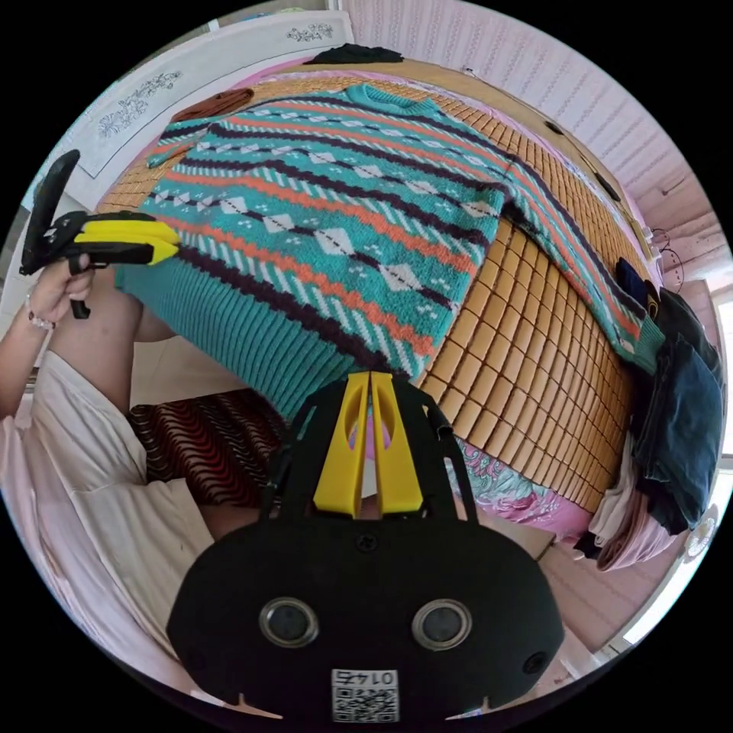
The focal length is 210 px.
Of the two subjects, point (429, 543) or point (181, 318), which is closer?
point (429, 543)

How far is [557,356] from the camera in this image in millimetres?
212

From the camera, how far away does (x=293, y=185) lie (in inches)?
7.59

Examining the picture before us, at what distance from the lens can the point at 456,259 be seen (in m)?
0.186

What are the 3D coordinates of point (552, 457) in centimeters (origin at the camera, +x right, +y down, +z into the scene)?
(24.6, 11.2, 20.7)

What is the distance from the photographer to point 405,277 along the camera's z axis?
7.48 inches

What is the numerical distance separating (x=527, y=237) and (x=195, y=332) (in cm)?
45.4

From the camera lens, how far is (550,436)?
8.17 inches

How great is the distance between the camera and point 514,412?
20.5cm

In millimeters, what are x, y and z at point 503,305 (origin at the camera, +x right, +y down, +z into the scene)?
(156, -78, 209)

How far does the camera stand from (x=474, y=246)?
0.602ft

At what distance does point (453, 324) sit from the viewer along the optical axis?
0.675ft

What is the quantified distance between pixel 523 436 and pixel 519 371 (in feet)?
0.250

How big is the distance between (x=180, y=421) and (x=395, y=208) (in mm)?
423

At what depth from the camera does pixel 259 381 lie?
0.675 ft

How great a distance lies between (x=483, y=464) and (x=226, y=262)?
359 millimetres

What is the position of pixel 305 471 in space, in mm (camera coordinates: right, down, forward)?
(-21, 33, 67)

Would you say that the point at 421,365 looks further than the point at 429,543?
Yes

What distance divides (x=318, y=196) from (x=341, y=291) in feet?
0.445

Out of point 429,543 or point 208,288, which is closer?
point 429,543

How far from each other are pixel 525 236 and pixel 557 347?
0.162 m
